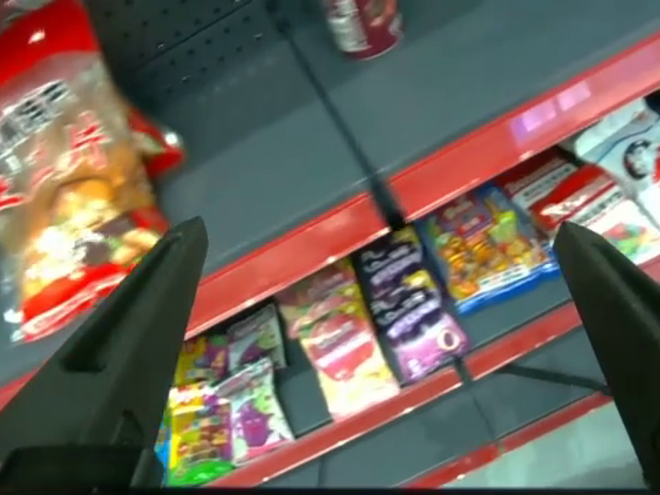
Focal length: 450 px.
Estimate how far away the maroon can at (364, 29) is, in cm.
43.7
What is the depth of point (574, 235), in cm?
11.8
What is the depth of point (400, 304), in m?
0.736
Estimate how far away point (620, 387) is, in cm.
9.9
